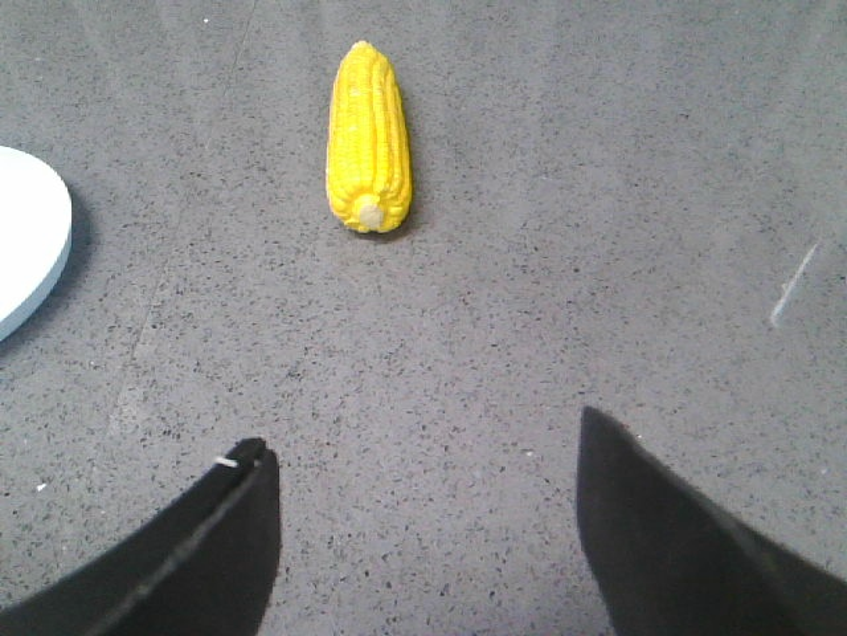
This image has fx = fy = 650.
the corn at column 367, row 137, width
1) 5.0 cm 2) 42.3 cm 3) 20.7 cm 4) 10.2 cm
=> 1
